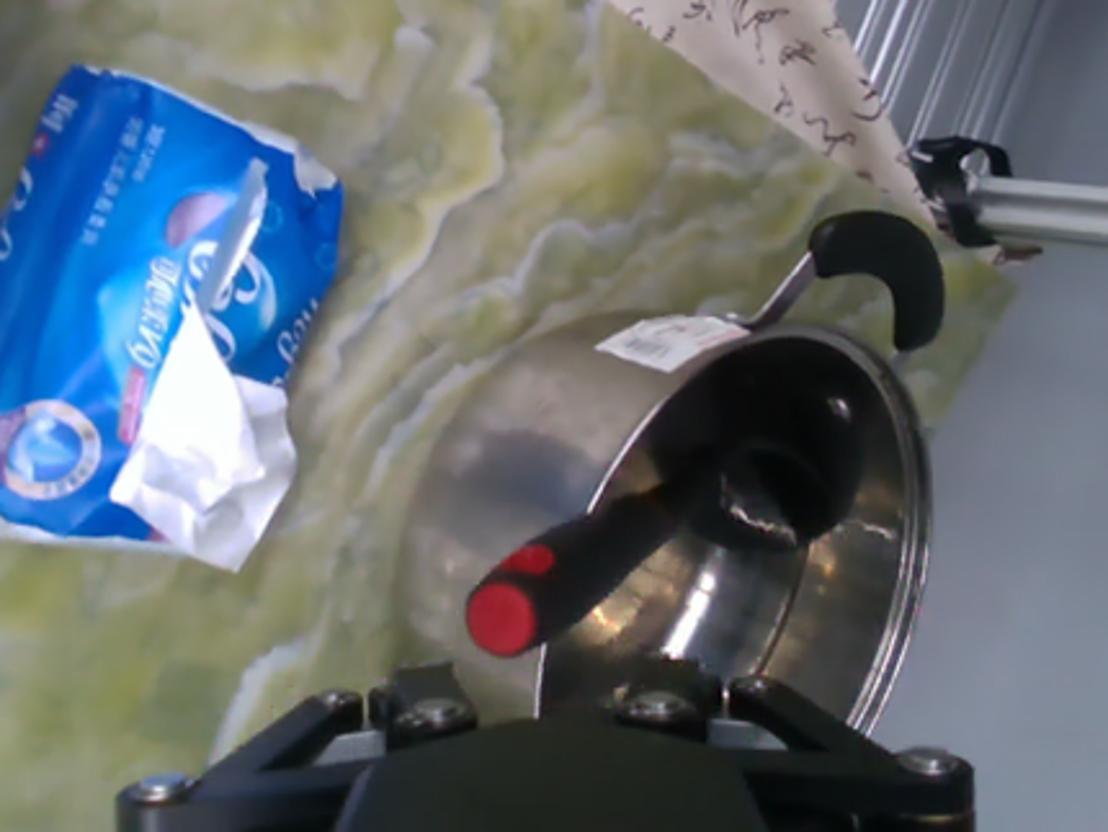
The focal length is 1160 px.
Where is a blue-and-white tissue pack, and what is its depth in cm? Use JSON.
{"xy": [106, 441], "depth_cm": 36.6}
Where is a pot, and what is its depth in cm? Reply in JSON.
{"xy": [632, 392], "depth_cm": 42.1}
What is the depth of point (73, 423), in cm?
36.3
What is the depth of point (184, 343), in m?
0.369
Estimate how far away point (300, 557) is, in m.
0.470
